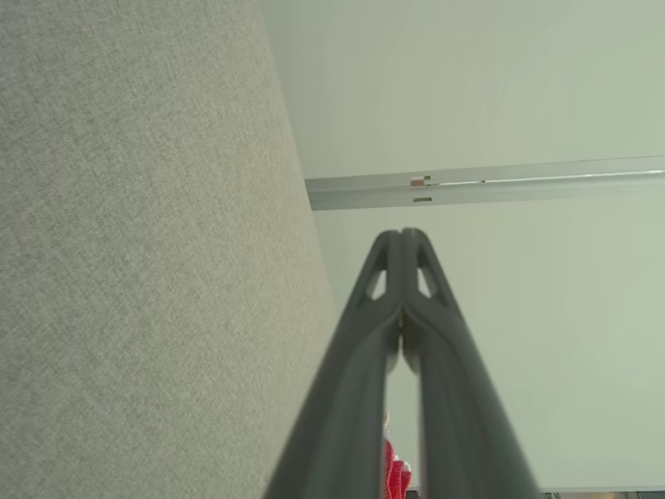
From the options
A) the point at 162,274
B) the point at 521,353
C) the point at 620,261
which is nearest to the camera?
the point at 162,274

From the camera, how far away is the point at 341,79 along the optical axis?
0.714m

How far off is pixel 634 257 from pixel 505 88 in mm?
422

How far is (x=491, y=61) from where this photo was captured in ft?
2.121

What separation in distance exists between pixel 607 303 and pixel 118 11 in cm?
94.9

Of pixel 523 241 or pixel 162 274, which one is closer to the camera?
pixel 162 274

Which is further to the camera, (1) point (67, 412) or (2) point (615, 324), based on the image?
(2) point (615, 324)

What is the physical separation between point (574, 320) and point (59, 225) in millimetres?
954

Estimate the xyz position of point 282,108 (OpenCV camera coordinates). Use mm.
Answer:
(-49, -142, 436)

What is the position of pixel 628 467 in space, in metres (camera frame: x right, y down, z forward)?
(0.810, 0.604, 1.126)

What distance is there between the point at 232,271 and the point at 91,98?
0.147m

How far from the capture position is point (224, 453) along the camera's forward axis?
30.1cm

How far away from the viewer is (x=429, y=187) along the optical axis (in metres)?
0.795

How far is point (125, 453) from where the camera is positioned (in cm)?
22.0

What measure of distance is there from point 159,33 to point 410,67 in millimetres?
524

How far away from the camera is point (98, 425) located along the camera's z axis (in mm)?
205

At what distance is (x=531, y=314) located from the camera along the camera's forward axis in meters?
0.901

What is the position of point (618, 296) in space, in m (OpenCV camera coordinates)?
(0.581, 0.097, 0.827)

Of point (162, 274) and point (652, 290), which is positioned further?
point (652, 290)

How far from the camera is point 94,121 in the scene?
0.652 ft

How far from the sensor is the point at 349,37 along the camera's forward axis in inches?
26.50

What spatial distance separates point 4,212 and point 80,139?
0.045m

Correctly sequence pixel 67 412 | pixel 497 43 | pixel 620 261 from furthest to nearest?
pixel 620 261, pixel 497 43, pixel 67 412
